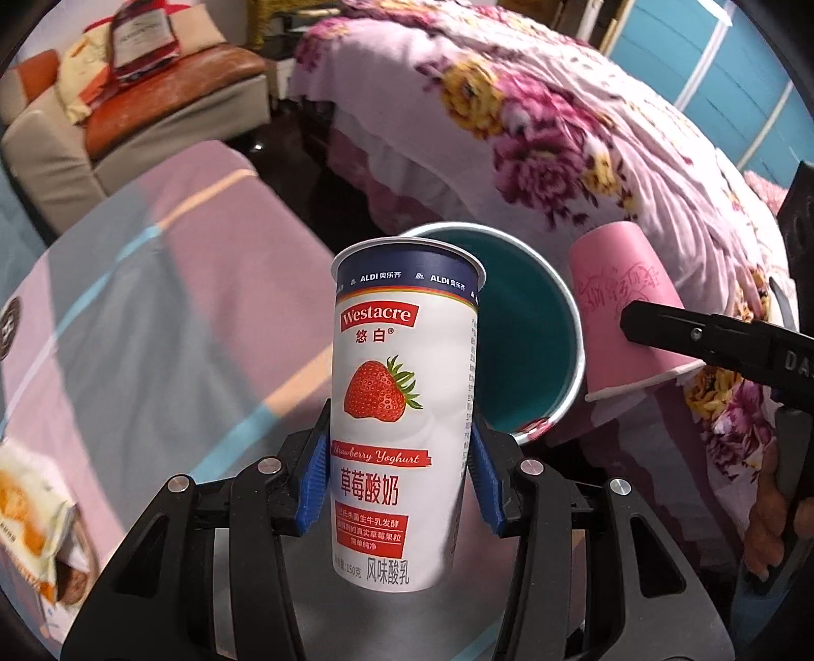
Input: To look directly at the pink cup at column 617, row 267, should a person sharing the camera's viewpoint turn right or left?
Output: Right
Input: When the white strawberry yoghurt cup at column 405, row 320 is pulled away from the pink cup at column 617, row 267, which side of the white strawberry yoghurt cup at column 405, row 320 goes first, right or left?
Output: Left
